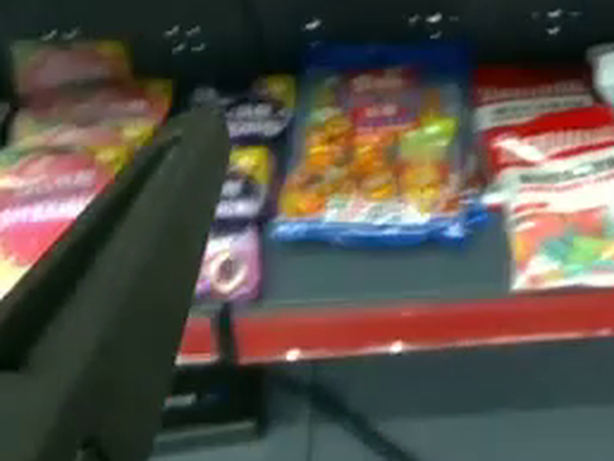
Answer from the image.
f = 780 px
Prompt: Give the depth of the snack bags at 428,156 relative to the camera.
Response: 0.682 m.

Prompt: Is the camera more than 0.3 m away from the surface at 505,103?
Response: Yes.

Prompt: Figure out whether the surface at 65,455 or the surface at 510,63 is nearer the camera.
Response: The surface at 65,455.

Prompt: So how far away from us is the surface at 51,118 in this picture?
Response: 0.813 m.

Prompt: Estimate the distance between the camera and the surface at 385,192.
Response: 0.662 m.

